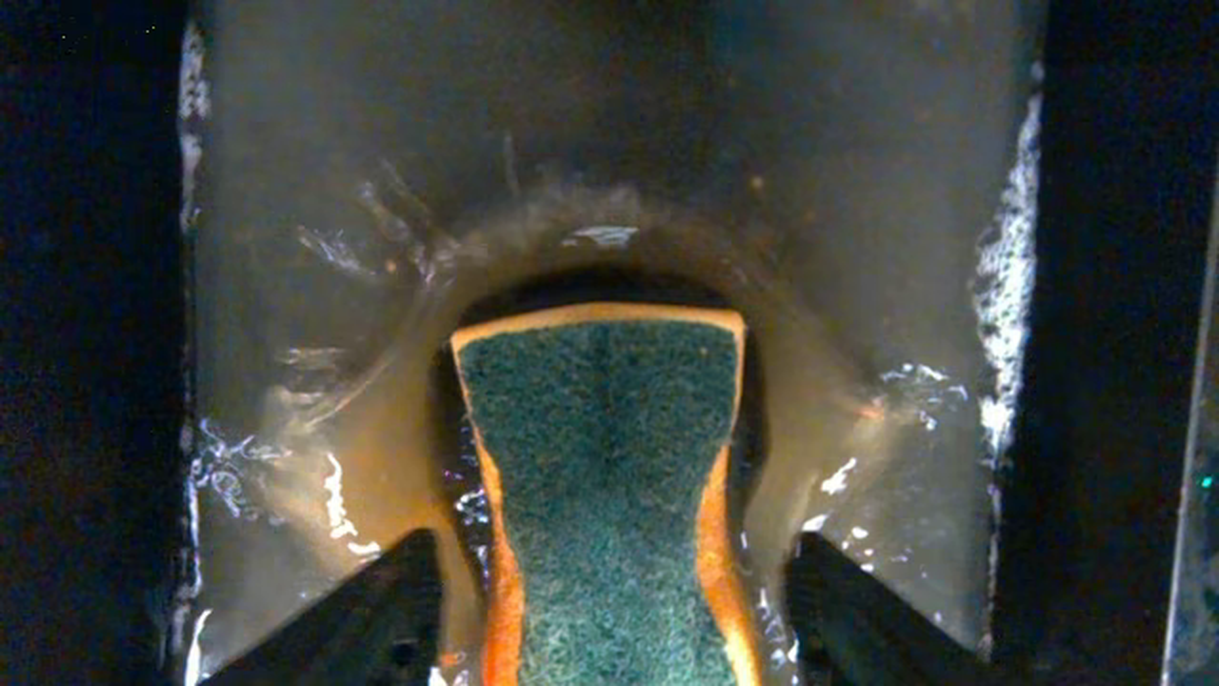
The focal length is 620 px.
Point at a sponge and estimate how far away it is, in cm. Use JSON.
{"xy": [599, 380], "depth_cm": 10.4}
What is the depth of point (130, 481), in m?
0.113
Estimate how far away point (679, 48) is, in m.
0.129
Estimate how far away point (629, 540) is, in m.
0.105
